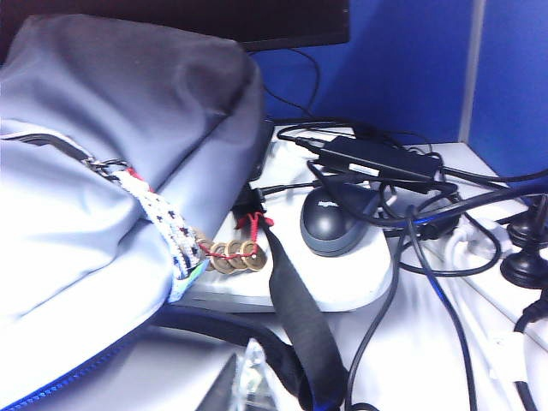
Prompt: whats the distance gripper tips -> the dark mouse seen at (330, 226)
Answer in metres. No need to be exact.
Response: about 0.24m

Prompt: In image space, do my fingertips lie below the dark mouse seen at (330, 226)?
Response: yes

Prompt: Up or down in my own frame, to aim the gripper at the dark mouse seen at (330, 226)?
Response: down

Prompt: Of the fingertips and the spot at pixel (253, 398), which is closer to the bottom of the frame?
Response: the spot at pixel (253, 398)

